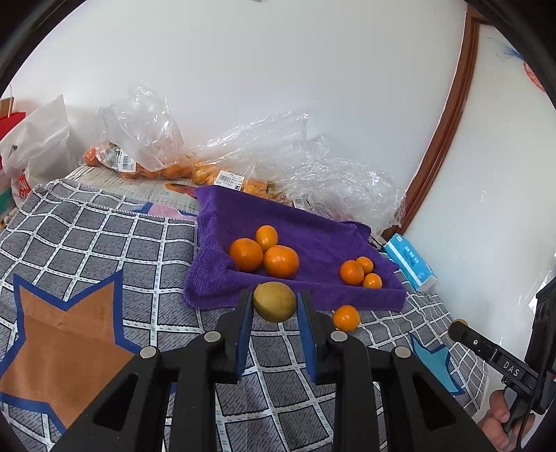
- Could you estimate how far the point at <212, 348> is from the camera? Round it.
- Approximately 0.07 m.
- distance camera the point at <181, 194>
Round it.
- Approximately 0.34 m.
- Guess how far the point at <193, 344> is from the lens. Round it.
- Approximately 0.07 m.
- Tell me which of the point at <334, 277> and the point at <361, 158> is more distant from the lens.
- The point at <361, 158>.
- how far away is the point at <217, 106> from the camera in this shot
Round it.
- Approximately 0.40 m.
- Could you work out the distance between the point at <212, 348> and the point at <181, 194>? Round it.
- Approximately 0.33 m.
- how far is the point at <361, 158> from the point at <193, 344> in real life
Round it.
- Approximately 0.65 m.
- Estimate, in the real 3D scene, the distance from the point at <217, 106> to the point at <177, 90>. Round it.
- Approximately 0.11 m.
